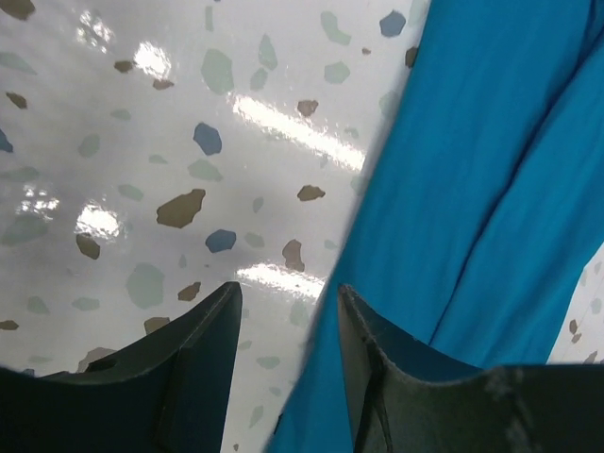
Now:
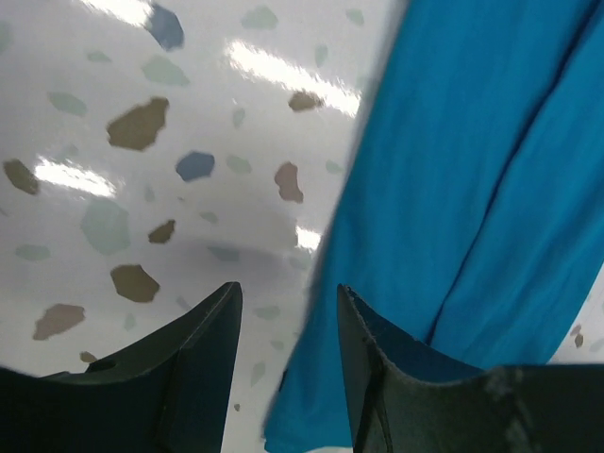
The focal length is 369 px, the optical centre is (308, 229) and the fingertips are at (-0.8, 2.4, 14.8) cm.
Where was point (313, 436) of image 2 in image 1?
out of view
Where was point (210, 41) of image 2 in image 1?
[241, 149]
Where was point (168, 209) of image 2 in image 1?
[196, 274]
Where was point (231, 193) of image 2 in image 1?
[247, 263]
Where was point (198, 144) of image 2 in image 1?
[224, 224]
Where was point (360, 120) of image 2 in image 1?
[353, 208]
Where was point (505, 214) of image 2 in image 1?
[472, 287]
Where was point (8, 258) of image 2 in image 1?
[66, 308]
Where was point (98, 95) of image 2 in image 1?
[153, 187]
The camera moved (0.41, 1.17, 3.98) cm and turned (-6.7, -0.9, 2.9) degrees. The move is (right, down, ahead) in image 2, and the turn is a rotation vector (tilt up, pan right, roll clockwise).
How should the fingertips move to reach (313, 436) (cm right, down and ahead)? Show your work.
Match in image 1: out of view, so can't triangulate
Depth by eye ≈ 21.5 cm
Right of the camera = (x - centre x) × depth / focal length = (313 - 308) × 21.5 / 369 = 0.3 cm
Down from the camera = (y - centre y) × depth / focal length = (436 - 229) × 21.5 / 369 = 12.1 cm
Offset = (right, down, depth) - fingertips = (0.3, 12.1, 21.5) - (-0.8, 2.4, 14.8) = (1.1, 9.7, 6.7) cm
If I closed now, would that point be between the fingertips? no
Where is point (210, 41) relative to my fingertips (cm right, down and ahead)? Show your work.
Match in image 1: (241, 149)
Lens distortion: small
With the camera's turn undone = (241, 149) rotated by (6.7, 0.9, -2.9) degrees = (240, 106)
Disparity in y = 106 - 41 = 65 px
Pixels from centre = 106 - 229 = -123 px
Depth = (focal length × move down - pixels from centre × move ahead) / disparity = (369 × 1.17 - (-123) × 3.98) / 65 = (431.73 - (-489.54)) / 65 = 921.27 / 65 = 14.2 cm
Right of the camera = (x - centre x) × depth / focal length = (210 - 308) × 14.2 / 369 = -3.8 cm
Down from the camera = (y - centre y) × depth / focal length = (41 - 229) × 14.2 / 369 = -7.2 cm
Offset = (right, down, depth) - fingertips = (-3.8, -7.2, 14.2) - (-0.8, 2.4, 14.8) = (-3.0, -9.6, -0.6) cm
If I closed now, would that point be between the fingertips? no
